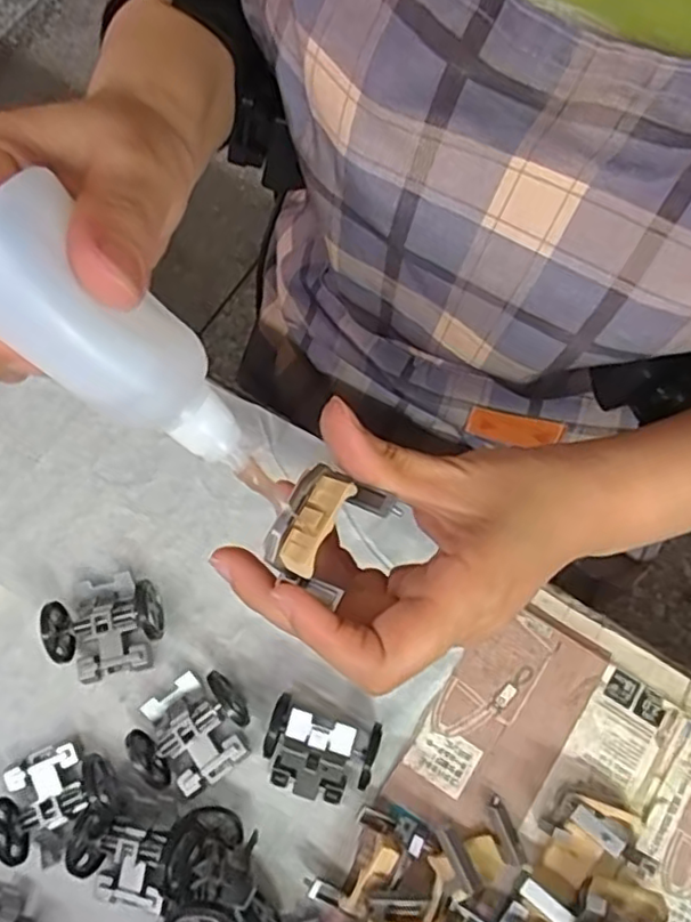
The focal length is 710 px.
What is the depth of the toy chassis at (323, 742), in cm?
30.5
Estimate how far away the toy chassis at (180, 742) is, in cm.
31.0
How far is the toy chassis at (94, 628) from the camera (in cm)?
32.1
